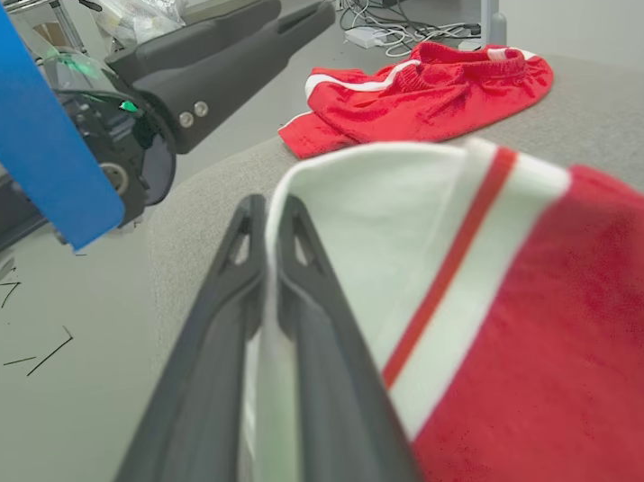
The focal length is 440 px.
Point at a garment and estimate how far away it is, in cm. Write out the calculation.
Position in the image: (451, 91)
Edges: (309, 107), (552, 75)
Apparent size = sqrt((552 - 309)**2 + (107 - 75)**2) = 245 px
True size ~ 23.1 cm
Depth = focal length * true size / apparent size = 440 * 23.1 / 245 = 41.5 cm
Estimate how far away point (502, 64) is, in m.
0.396
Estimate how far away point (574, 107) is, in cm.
36.2
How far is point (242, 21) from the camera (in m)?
0.188
